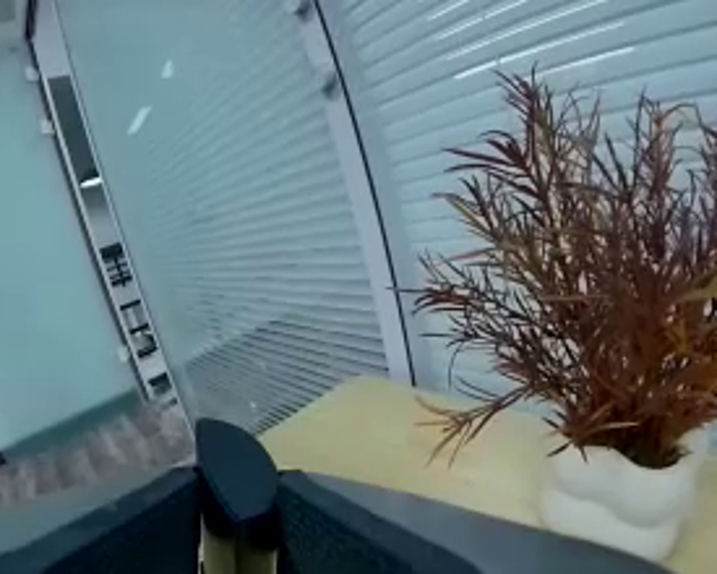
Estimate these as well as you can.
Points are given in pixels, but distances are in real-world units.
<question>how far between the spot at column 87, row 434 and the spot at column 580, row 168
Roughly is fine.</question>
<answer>My estimate is 101 inches.</answer>
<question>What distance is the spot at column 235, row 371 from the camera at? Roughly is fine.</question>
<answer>I'd say 35 inches.</answer>
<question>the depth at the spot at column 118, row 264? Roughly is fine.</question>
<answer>About 79 inches.</answer>
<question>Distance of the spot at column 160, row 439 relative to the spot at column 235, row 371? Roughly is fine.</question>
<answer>roughly 51 inches</answer>
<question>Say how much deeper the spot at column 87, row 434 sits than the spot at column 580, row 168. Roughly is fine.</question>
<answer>The gap is 65 inches.</answer>
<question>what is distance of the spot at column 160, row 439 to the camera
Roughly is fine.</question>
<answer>Somewhere near 71 inches.</answer>
